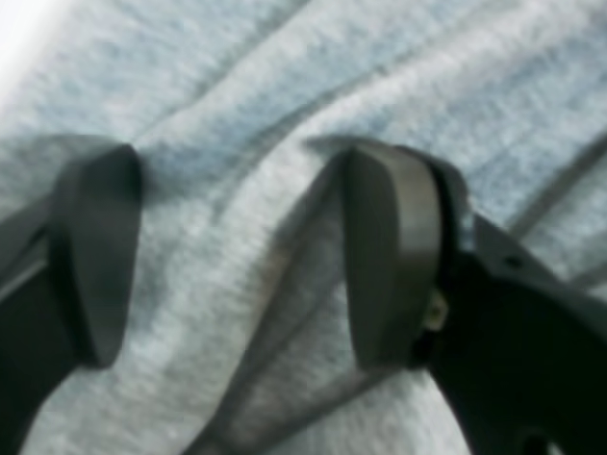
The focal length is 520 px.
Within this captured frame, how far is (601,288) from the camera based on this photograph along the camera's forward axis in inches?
4.53

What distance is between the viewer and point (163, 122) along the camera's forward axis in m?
0.099

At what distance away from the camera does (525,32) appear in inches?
4.17

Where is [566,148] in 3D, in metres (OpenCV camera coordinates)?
(0.053, -0.016, 0.111)

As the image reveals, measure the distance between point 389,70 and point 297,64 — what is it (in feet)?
0.058

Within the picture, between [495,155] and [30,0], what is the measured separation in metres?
0.095

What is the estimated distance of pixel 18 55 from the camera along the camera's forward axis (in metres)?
0.095

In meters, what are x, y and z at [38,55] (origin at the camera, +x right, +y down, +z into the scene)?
(-0.051, -0.033, 0.096)

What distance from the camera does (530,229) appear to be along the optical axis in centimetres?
11.5

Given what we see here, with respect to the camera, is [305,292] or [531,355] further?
[305,292]

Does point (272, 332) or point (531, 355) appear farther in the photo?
point (272, 332)

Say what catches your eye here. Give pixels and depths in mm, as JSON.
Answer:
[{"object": "t-shirt", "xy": [448, 31], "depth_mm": 104}]

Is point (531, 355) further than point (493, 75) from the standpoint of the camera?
No

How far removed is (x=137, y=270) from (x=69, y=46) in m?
0.046

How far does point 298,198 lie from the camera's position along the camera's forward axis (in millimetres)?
101

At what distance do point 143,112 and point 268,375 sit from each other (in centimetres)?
6.2

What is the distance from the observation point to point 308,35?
0.097 m

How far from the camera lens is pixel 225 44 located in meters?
0.098
